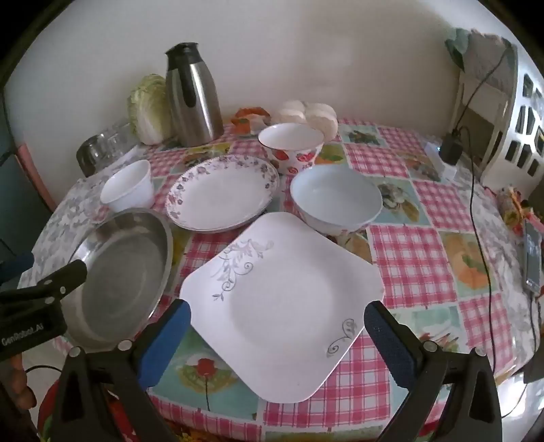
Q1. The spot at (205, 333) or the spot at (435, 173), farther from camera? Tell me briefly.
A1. The spot at (435, 173) is farther.

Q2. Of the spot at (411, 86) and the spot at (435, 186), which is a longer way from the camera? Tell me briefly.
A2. I'd go with the spot at (411, 86).

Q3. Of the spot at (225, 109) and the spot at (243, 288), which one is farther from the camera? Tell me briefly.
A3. It's the spot at (225, 109).

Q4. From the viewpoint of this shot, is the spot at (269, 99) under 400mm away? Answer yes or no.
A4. No

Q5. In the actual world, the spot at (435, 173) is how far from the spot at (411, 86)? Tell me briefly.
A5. Somewhere around 338mm.

